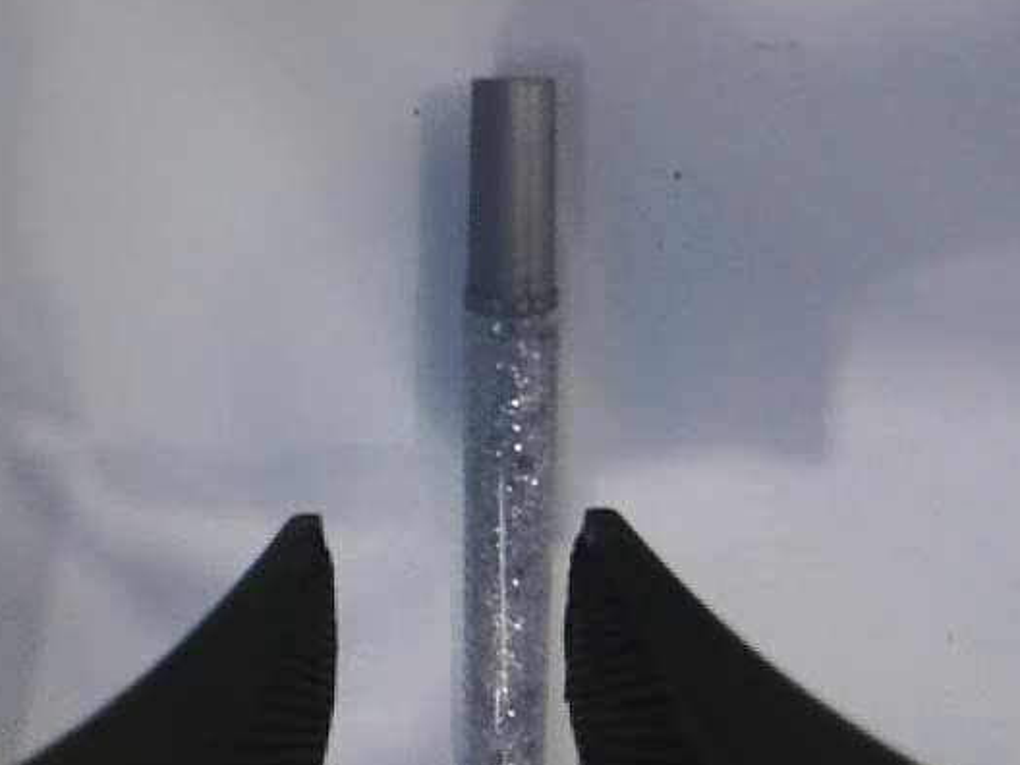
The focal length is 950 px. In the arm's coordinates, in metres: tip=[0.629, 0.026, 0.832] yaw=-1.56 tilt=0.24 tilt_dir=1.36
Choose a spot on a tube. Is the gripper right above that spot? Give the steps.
Tube: at (507, 495)
Spot straight below the gripper: (475, 460)
Offset right in the picture ≈ 0.005 m
Offset up in the picture ≈ -0.005 m
Picture right, in the arm's axes = (cos(yaw), sin(yaw)) = (cos(-1.56), sin(-1.56)) = (0.011, -1.000)
Picture up, in the arm's axes = (-sin(yaw), cos(yaw)) = (1.000, 0.011)
Move = offset right · picture right + offset up · picture up = 0.005 · (0.011, -1.000) + (-0.005) · (1.000, 0.011) = (-0.005, -0.005) m
Goal = tip + move = (0.629, 0.026) + (-0.005, -0.005) = (0.624, 0.021) m
Length of the move = √((-0.005)² + (-0.005)²) = 0.007 m
Lined up (within 0.02 m)? 0.007 < 0.02, so yes
